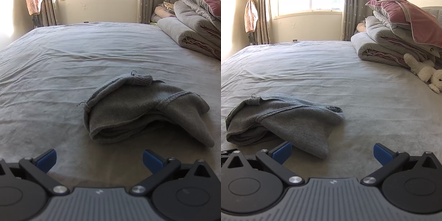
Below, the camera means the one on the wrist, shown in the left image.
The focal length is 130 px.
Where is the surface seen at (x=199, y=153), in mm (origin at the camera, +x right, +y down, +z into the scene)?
(173, 78, 205)

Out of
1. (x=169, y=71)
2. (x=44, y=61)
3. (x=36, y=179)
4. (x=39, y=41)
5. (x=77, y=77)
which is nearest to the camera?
(x=36, y=179)

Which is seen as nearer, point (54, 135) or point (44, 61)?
point (54, 135)

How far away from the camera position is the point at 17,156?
0.189 m

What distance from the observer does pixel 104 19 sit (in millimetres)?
2041

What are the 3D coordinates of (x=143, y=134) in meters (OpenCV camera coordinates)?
(0.061, 0.043, 0.238)

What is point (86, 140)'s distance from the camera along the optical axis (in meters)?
0.227

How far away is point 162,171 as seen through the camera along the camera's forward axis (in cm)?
7.4

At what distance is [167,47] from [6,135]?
0.773 m

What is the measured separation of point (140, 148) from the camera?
217 mm

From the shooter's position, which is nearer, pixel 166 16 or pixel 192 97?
pixel 192 97

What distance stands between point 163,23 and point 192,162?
3.717 feet

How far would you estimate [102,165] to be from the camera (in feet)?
0.636

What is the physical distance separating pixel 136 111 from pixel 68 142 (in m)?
0.128

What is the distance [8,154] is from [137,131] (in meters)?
0.244

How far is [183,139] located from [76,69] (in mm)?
365

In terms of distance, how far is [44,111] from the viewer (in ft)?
0.902

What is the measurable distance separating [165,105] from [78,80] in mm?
256

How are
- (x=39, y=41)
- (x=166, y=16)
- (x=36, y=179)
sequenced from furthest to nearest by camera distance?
(x=166, y=16)
(x=39, y=41)
(x=36, y=179)

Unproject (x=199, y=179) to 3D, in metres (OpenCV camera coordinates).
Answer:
(0.053, 0.039, 0.058)

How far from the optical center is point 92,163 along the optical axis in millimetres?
196

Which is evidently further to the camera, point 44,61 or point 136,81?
point 44,61

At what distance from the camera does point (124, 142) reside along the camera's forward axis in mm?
226
